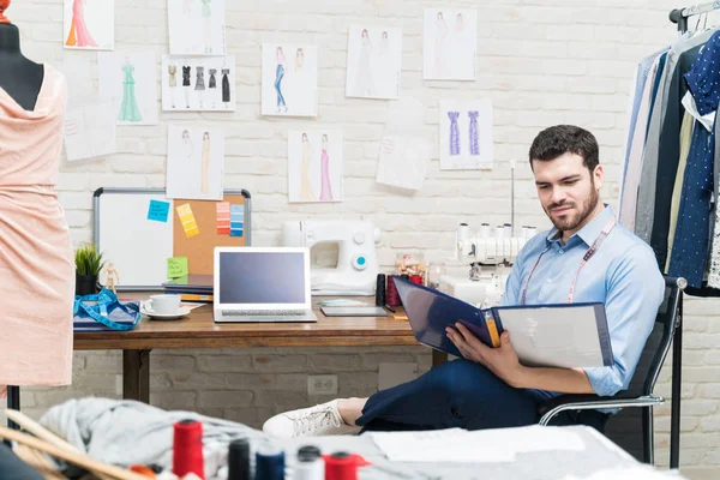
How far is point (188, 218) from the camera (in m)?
3.406
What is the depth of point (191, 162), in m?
3.391
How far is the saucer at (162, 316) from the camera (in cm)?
269.5
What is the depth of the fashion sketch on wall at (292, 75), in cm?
340.8
